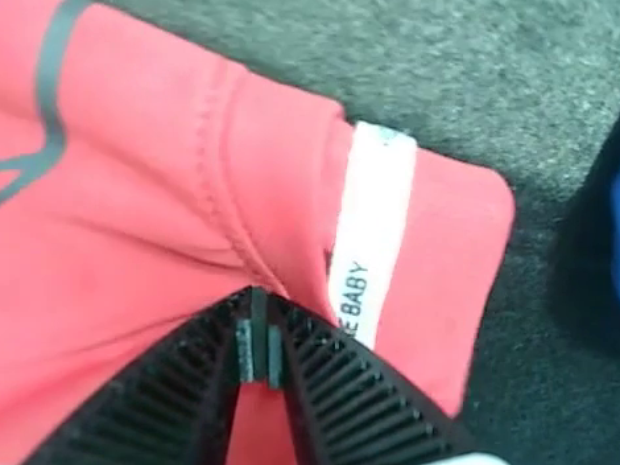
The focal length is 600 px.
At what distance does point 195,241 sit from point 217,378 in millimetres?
35

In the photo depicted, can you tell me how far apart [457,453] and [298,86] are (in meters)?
0.078

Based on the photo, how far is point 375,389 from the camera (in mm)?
99

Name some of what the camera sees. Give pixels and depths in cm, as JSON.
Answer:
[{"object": "white label", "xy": [363, 230], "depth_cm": 12.8}, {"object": "red shirt", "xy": [70, 250], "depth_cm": 12.8}]

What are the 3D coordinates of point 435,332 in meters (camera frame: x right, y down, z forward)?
(0.028, 0.022, 0.136)

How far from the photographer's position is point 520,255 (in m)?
0.145

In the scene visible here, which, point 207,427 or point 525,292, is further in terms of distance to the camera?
point 525,292

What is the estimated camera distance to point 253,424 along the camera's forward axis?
134 mm

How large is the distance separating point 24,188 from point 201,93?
0.140 ft

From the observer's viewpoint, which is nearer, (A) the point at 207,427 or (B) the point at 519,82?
(A) the point at 207,427

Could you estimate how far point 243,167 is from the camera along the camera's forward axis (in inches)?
4.74

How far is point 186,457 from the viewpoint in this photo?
85 millimetres

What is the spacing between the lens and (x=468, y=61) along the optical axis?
12.8 centimetres

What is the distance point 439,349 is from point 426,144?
0.150ft

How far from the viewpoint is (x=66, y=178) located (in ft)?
0.403

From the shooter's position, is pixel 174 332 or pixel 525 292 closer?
pixel 174 332

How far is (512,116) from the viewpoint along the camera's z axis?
13.2cm

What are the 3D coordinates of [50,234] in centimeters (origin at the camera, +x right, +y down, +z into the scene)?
(-5.5, 0.0, 12.6)
